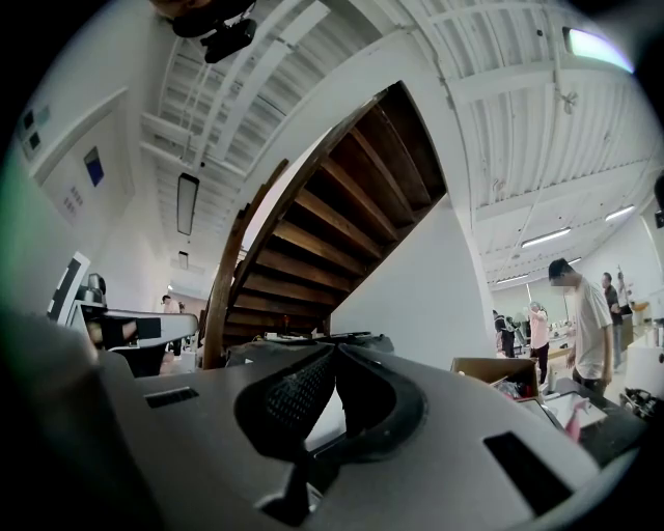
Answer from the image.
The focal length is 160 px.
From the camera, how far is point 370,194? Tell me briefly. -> It's roughly 1.37 meters from the lens.
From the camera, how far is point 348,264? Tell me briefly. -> It's roughly 1.71 meters from the lens.
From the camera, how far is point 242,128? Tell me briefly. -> It's roughly 1.05 meters from the lens.
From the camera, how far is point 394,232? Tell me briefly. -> It's roughly 1.74 meters from the lens.
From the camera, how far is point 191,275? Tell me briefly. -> It's roughly 3.96 meters from the lens.
